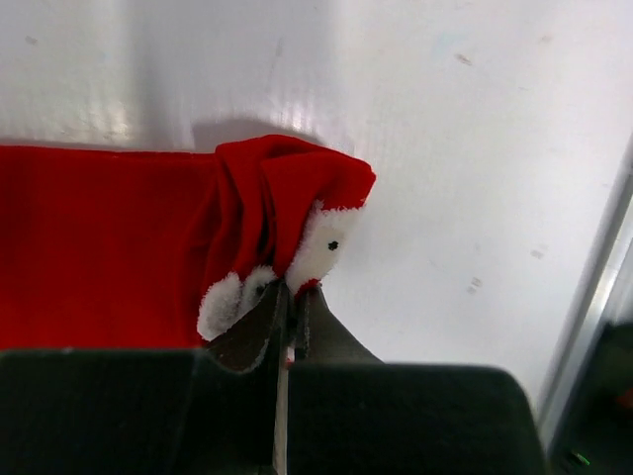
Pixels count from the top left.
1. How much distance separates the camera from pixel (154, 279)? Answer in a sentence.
Pixel (154, 279) lies at roughly 135 mm from the camera.
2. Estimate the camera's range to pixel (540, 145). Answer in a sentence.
The estimated depth of pixel (540, 145) from the camera is 179 mm.
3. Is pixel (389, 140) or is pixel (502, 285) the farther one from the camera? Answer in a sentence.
Of pixel (389, 140) and pixel (502, 285), the one with the larger depth is pixel (502, 285).
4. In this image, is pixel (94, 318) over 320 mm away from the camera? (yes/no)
No.
